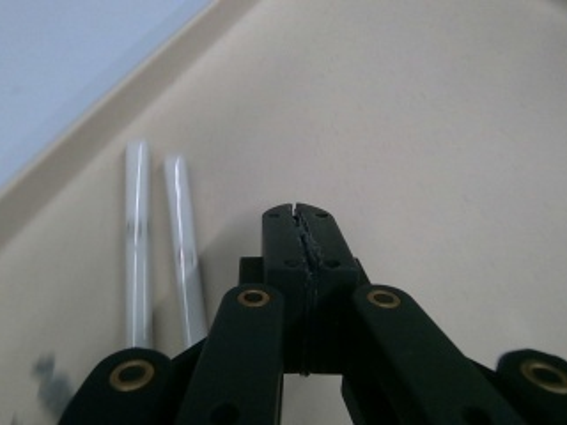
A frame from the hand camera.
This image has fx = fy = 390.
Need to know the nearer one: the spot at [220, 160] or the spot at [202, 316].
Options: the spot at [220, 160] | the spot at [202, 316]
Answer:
the spot at [202, 316]
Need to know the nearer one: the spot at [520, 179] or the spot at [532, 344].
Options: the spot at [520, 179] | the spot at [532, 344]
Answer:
the spot at [532, 344]
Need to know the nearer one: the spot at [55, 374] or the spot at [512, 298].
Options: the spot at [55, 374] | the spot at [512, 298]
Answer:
the spot at [55, 374]
